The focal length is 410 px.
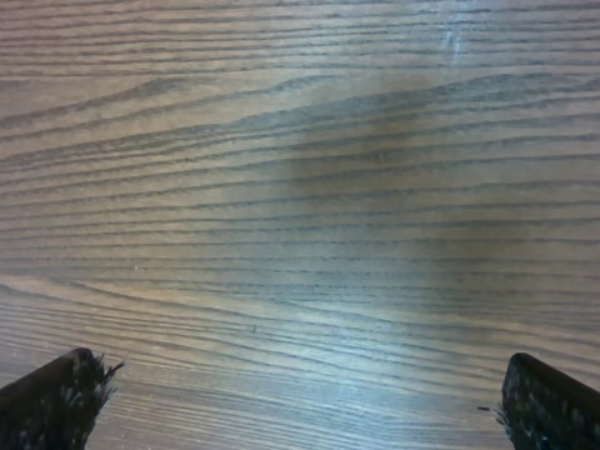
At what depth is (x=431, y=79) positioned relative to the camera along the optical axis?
0.177 meters

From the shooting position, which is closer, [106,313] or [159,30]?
[159,30]

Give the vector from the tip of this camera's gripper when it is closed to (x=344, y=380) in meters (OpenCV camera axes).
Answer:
(0.024, 0.058, 0.144)

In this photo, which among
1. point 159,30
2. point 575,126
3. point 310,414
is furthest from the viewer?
point 310,414

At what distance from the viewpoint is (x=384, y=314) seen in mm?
220

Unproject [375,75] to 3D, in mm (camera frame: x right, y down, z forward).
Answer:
(34, -67, 182)

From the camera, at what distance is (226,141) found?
8.13 inches

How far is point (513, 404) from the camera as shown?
91mm

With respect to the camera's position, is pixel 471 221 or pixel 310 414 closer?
pixel 471 221

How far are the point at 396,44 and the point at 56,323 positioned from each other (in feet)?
0.880

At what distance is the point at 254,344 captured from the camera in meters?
0.244

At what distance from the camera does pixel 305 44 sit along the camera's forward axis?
0.602 feet

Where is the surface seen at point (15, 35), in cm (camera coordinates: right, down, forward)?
(-14.7, -9.8, 21.1)

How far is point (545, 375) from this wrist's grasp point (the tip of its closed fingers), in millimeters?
50

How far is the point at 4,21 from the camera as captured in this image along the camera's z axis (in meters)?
0.210

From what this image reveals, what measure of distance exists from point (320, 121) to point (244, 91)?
40 millimetres

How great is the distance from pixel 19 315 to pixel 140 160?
0.153 metres

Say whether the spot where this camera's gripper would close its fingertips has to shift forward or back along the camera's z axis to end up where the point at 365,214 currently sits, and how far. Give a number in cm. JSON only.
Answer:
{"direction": "forward", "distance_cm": 10.9}

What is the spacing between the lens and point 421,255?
0.671ft

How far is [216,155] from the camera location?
21.0cm

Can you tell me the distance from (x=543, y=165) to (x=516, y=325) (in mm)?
83

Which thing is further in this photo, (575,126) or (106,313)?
(106,313)

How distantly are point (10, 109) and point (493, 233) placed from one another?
0.265 meters

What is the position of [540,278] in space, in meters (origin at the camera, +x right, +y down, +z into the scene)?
(0.118, 0.026, 0.196)

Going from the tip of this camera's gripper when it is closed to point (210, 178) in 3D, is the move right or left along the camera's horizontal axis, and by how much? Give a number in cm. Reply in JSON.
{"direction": "left", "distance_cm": 4.9}

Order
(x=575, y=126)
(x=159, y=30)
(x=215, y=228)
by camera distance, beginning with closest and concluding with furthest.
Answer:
(x=575, y=126) < (x=159, y=30) < (x=215, y=228)

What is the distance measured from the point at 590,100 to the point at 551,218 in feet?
0.174
